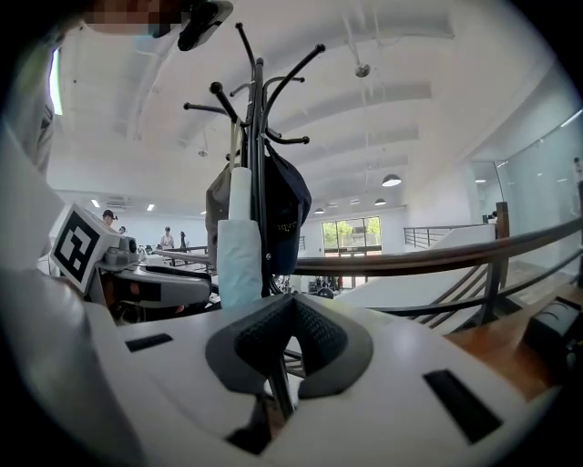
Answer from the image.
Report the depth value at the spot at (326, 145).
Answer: 135.8 in
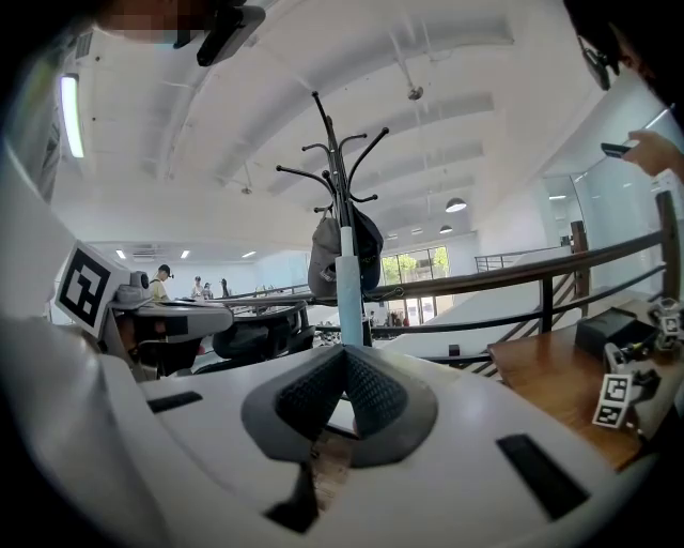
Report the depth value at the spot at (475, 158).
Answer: 113.0 in
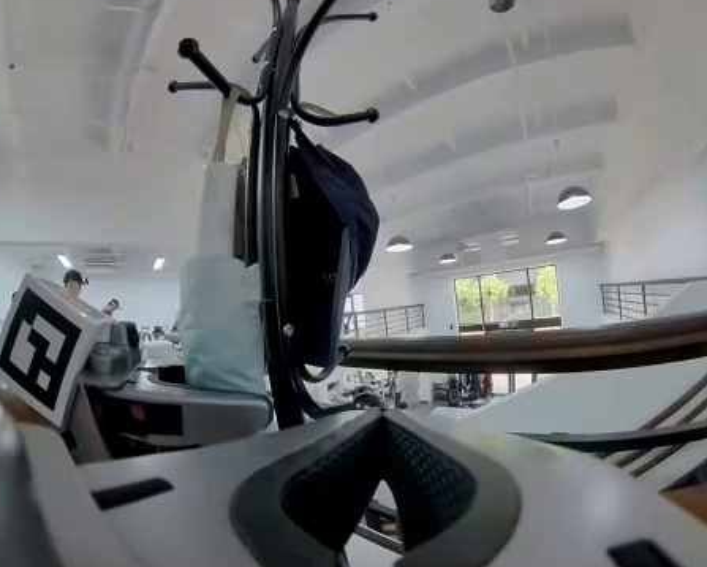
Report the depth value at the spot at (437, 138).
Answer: 129.4 in
